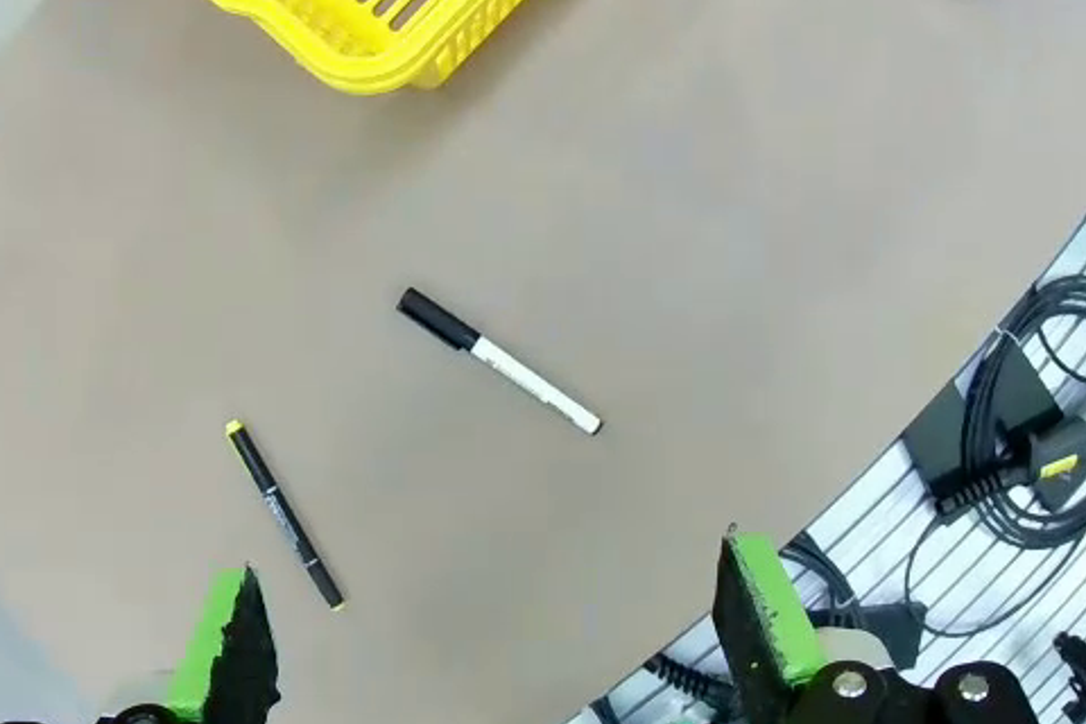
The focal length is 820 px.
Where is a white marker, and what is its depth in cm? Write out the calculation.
Location: (417, 304)
Endpoints: (401, 296), (597, 427)
Size in pixels = √((597 − 401)² + (427 − 296)²) = 236 px
True size ≈ 13.5 cm
Depth = focal length × true size ÷ size in pixels = 820 × 13.5 ÷ 236 = 46.9 cm
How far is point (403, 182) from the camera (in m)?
0.475
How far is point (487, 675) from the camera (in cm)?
48.6
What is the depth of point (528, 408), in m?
0.474
